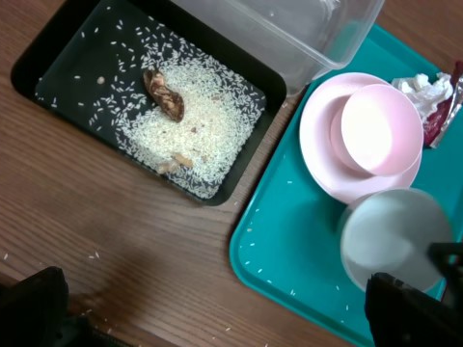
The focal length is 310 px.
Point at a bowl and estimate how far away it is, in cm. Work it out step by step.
Location: (376, 126)
Edge pixels: (377, 85), (377, 174)
Apparent span = 174 - 85 = 89 px
True span: about 11.7 cm
Distance = focal length * true span / apparent span = 310 * 11.7 / 89 = 40.8 cm
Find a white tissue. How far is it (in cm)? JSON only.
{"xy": [425, 94], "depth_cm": 42.4}
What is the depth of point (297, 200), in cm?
41.4
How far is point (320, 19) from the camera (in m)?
0.448
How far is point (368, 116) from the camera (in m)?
0.431
